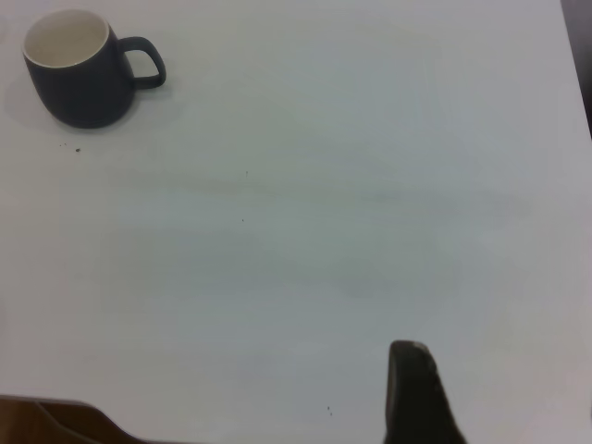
> Which is farther away in this picture, the point at (203,34) or the point at (27,408)?
The point at (203,34)
> Which is farther away in this picture, the point at (535,314) or the point at (76,119)?
The point at (76,119)
> Which is farther away in this picture, the point at (252,299) or the point at (305,107)?
The point at (305,107)
> What's the z-distance of the point at (207,309) from the camera?
About 0.481 m
> I'm wondering how far the point at (305,107) is from the point at (252,299).
About 0.214 m
